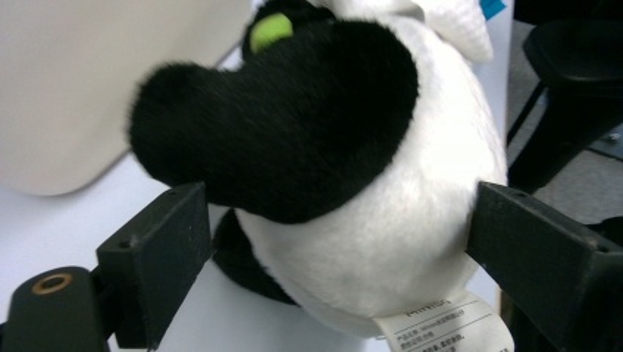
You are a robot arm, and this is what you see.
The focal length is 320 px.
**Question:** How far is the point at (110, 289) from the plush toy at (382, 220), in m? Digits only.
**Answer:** 0.076

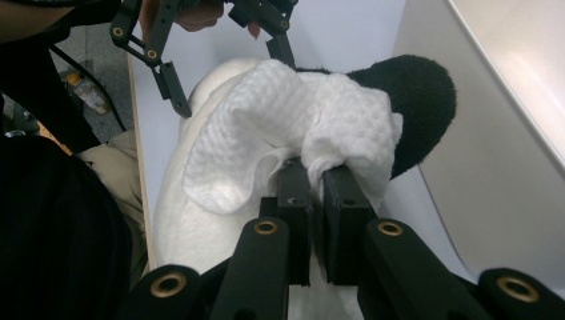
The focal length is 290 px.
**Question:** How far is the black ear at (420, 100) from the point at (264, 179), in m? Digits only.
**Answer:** 0.077

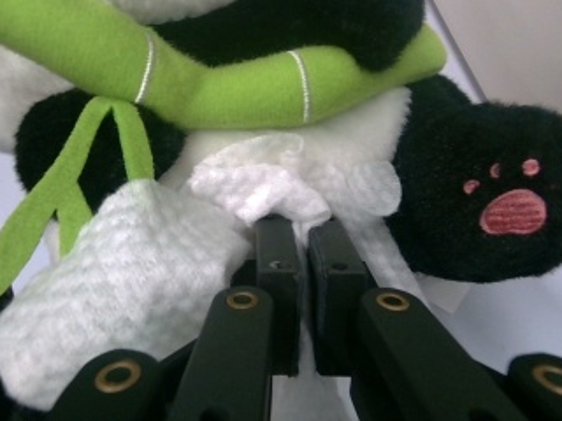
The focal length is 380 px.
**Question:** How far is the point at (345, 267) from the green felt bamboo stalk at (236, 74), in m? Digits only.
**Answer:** 0.072

